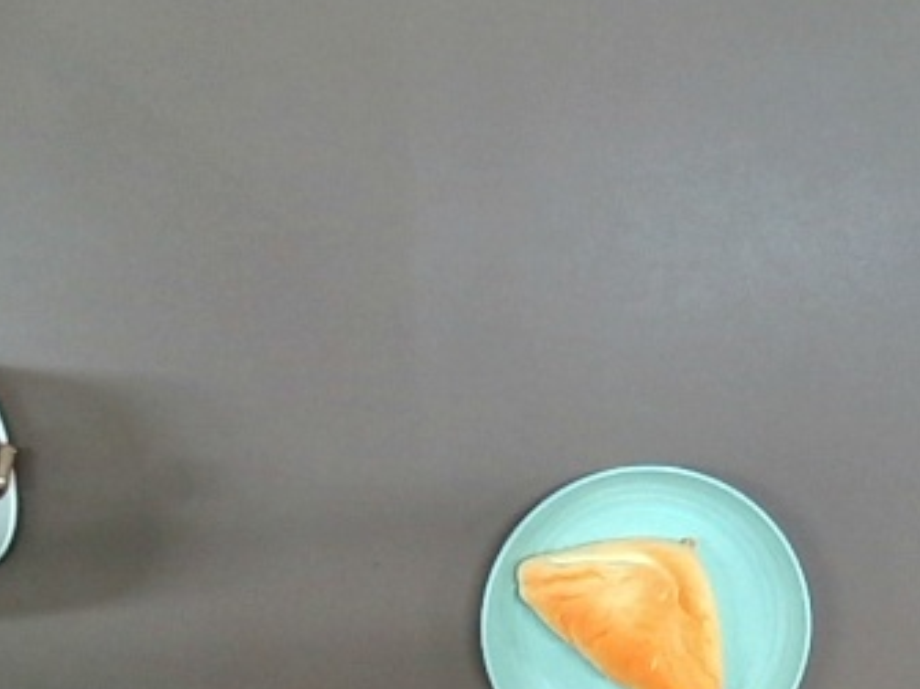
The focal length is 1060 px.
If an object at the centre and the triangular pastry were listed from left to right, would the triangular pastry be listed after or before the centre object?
after
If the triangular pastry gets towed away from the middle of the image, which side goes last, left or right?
left
